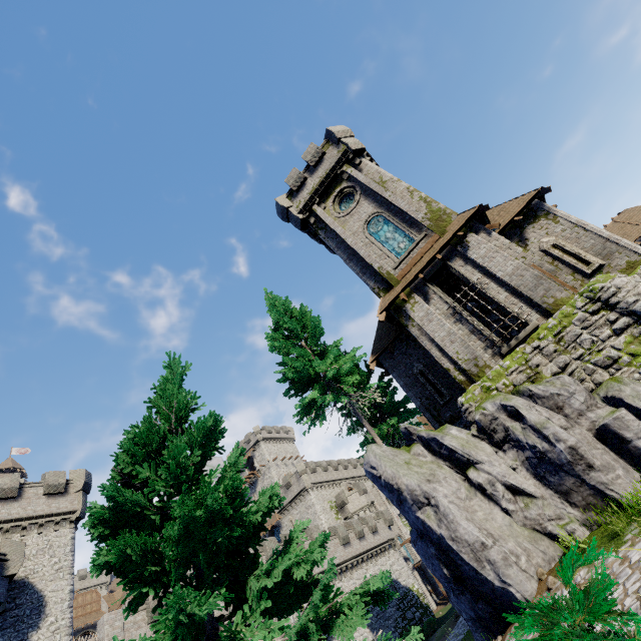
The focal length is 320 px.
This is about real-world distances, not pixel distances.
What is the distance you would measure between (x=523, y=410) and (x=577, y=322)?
13.6 feet

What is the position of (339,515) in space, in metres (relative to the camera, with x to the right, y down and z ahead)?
(2.82, 29.67, 48.81)

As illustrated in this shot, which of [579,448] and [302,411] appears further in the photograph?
[302,411]

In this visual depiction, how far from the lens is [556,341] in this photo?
11695 millimetres

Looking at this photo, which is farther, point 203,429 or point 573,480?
point 573,480

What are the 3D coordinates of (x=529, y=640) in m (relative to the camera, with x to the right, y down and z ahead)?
(1.64, 2.51, 2.51)

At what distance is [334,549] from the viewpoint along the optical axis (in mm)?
32938

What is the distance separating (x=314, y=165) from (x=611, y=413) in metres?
22.2

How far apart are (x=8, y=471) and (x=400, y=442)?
104511 millimetres

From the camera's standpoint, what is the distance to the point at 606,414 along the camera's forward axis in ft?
30.2

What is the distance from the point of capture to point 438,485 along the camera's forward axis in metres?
10.8

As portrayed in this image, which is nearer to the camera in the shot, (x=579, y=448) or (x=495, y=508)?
(x=579, y=448)

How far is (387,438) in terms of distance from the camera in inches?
757

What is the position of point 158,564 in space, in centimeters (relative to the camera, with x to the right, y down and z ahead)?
(-286, 432, 567)

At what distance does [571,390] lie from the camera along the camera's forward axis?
10008 mm

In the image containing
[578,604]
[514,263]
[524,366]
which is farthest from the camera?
[514,263]

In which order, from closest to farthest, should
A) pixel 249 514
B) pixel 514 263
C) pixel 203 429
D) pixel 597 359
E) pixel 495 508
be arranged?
pixel 249 514 → pixel 203 429 → pixel 495 508 → pixel 597 359 → pixel 514 263

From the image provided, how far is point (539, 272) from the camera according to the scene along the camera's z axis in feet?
43.0

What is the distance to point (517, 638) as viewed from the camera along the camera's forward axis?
2.77 meters

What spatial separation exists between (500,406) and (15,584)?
3249 cm

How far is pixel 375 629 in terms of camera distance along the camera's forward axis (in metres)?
29.8

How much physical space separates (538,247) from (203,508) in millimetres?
18121

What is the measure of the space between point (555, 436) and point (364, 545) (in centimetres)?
3529
